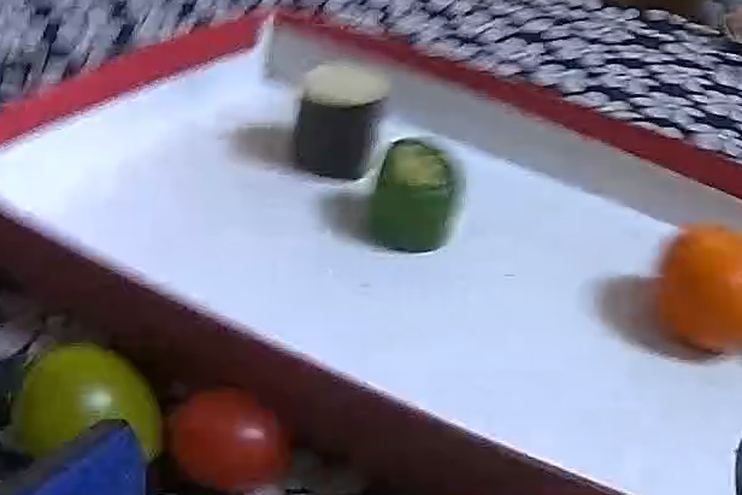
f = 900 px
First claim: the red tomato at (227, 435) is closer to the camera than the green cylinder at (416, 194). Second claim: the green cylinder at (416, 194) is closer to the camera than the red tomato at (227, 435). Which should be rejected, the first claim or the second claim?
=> the second claim
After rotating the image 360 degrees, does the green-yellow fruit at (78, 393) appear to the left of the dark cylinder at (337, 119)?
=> yes
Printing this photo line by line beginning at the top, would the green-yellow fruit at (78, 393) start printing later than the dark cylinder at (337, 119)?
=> yes
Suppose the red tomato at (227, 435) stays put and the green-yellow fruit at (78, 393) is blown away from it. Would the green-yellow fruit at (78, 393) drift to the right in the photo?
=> no
